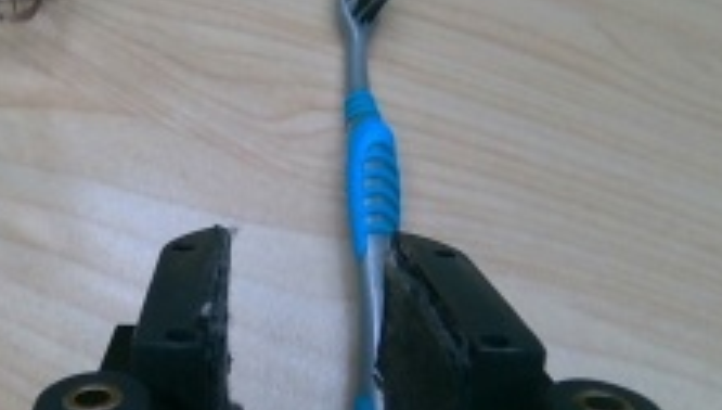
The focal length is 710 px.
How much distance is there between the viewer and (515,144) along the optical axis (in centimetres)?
19.1

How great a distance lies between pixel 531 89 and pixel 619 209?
0.136ft

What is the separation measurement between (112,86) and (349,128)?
0.064 meters

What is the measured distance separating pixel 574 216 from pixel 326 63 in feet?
0.247

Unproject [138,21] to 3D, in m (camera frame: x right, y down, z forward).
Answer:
(-0.063, -0.052, 0.198)

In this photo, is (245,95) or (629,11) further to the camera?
(629,11)

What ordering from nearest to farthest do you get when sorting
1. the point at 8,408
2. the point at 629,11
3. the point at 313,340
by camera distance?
the point at 8,408 → the point at 313,340 → the point at 629,11

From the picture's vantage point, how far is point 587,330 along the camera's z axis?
0.162m

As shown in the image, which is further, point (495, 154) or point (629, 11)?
point (629, 11)

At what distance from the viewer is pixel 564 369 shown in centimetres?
15.6

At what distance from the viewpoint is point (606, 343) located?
0.161 meters

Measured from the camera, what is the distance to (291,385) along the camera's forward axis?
0.143 meters

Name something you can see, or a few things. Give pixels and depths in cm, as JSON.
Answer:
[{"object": "toothbrush", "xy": [369, 170], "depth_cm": 16.3}]

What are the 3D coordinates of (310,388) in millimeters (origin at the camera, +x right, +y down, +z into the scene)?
(-11, 38, 143)

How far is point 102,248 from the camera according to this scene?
15.4cm

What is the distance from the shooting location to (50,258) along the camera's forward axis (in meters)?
0.150

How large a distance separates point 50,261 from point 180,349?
9.3 cm

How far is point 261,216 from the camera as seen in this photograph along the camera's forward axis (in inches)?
6.54
